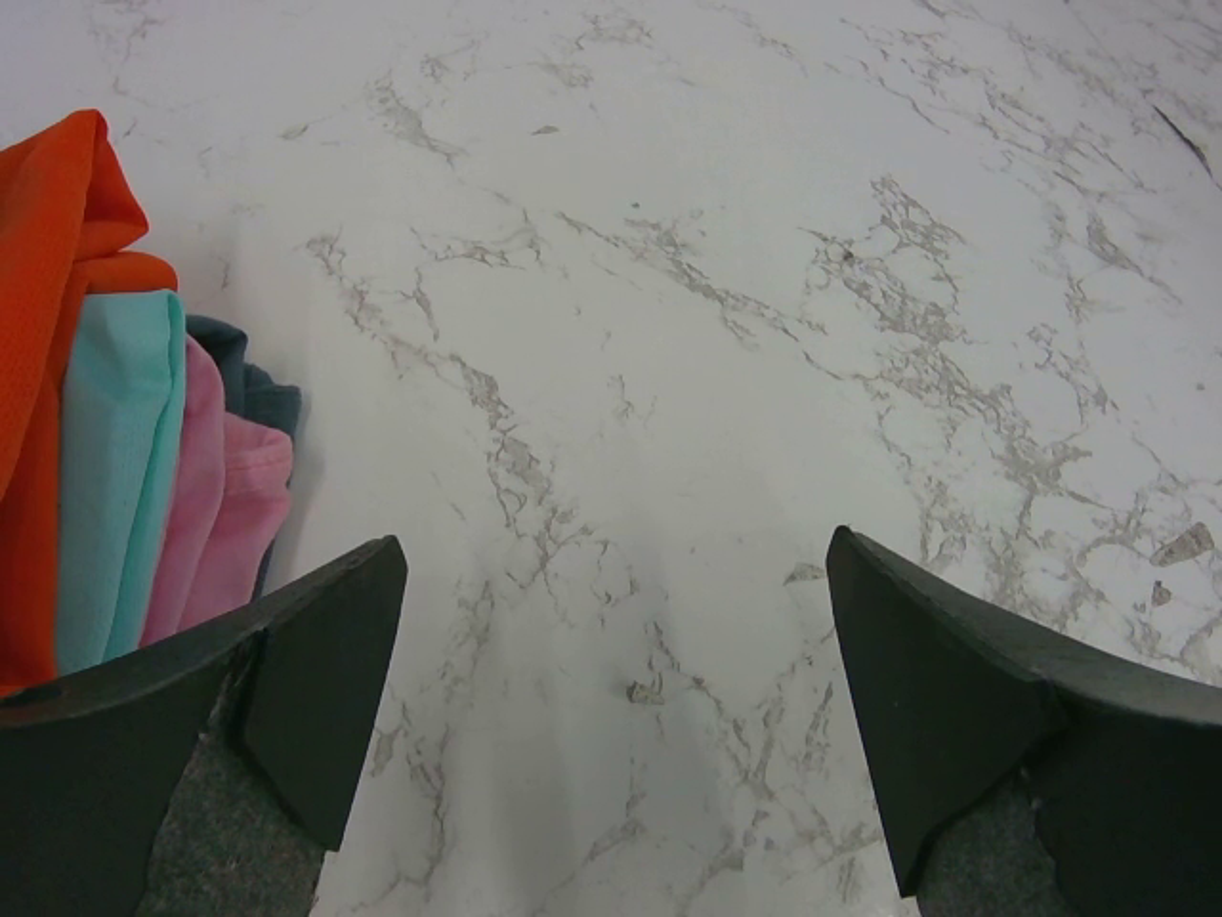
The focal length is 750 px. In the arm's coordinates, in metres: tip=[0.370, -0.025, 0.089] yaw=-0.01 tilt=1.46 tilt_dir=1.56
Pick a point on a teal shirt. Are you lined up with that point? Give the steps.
Teal shirt: pixel (125, 383)
Where the gripper would land if lowered straight down: (614, 673)
Offset right in the image: about -0.115 m
Offset up in the image: about 0.045 m
Image right, in the arm's axes = (cos(yaw), sin(yaw)) = (cos(-0.01), sin(-0.01)) = (1.000, -0.010)
Image up, in the arm's axes = (-sin(yaw), cos(yaw)) = (0.010, 1.000)
Move = offset right * image right + offset up * image up = -0.115 * (1.000, -0.010) + 0.045 * (0.010, 1.000) = (-0.115, 0.046) m
Target = tip + move = (0.370, -0.025) + (-0.115, 0.046) = (0.255, 0.021) m
Length of the move = sqrt((-0.115)^2 + 0.046^2) = 0.124 m
Lined up (within 0.02 m)? 0.124 >= 0.02, so no
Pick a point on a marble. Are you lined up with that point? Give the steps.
Marble: pixel (642, 295)
Where the gripper would land if lowered straight down: (614, 673)
Offset right in the image: about 0.010 m
Offset up in the image: about 0.143 m
Image right, in the arm's axes = (cos(yaw), sin(yaw)) = (cos(-0.01), sin(-0.01)) = (1.000, -0.010)
Image up, in the arm's axes = (-sin(yaw), cos(yaw)) = (0.010, 1.000)
Move = offset right * image right + offset up * image up = 0.010 * (1.000, -0.010) + 0.143 * (0.010, 1.000) = (0.011, 0.143) m
Target = tip + move = (0.370, -0.025) + (0.011, 0.143) = (0.381, 0.118) m
Length of the move = sqrt(0.011^2 + 0.143^2) = 0.143 m
Lined up (within 0.02 m)? 0.143 >= 0.02, so no
